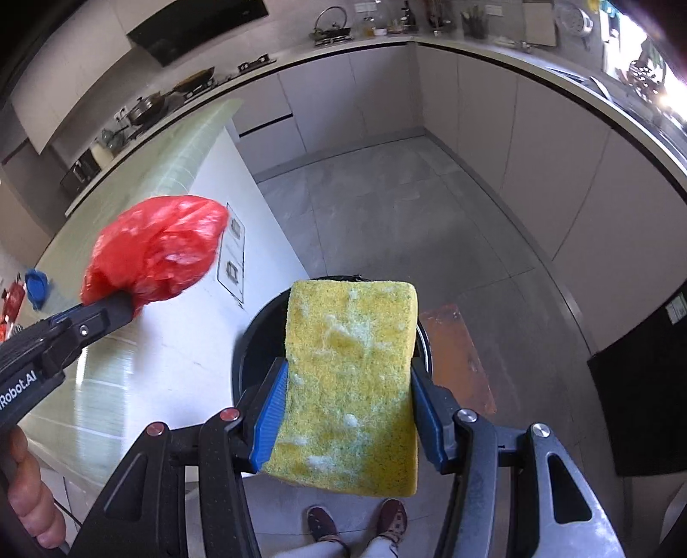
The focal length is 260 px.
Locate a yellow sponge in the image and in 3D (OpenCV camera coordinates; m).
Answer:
(350, 378), at (0.002, 0.035, 0.110)

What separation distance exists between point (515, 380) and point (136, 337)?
3.342ft

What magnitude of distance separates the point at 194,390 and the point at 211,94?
1.654 metres

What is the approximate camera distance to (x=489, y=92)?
2.442 feet

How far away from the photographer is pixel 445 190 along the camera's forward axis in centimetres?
127.9

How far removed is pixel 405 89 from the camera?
4.211 feet

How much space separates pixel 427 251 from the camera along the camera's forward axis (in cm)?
111.0

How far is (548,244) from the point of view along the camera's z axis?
0.843m

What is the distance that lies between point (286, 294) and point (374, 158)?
5.074 ft

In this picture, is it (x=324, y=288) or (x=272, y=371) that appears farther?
(x=324, y=288)

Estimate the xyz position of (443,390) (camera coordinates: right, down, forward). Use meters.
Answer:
(0.038, 0.037, 0.093)

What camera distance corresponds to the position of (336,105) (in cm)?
134.0

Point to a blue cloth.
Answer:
(37, 286)

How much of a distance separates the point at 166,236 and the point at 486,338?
0.996 m

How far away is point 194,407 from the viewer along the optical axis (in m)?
0.198

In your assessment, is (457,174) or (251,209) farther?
(457,174)

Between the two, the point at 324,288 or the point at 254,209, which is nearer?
the point at 324,288

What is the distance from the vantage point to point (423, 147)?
1.529m

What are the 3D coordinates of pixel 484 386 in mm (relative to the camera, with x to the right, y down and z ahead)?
(269, 176, 437)
